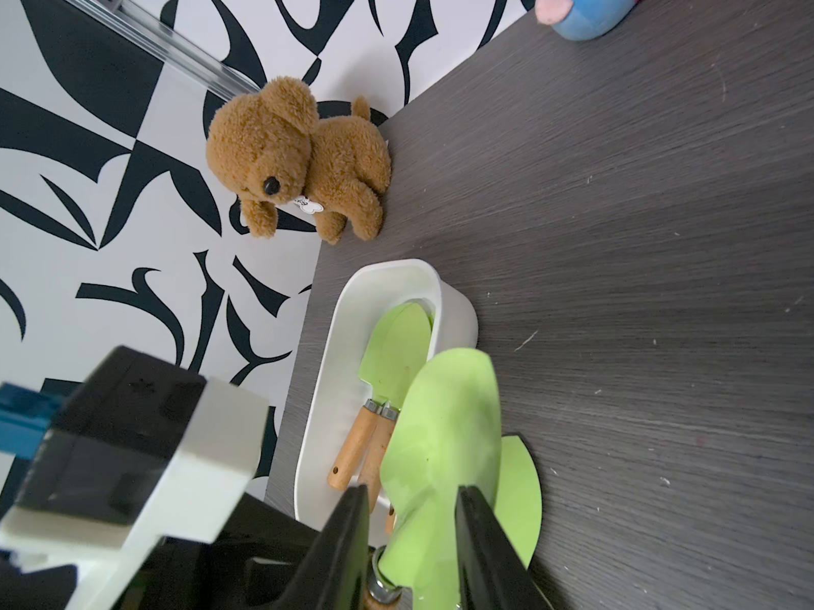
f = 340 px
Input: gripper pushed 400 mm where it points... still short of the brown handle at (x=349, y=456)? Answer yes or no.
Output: No.
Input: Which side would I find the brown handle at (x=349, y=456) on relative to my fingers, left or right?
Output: Left, as far as I can tell.
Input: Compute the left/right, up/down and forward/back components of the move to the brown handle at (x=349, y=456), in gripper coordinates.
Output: It's 70 mm left, 188 mm down and 181 mm forward.
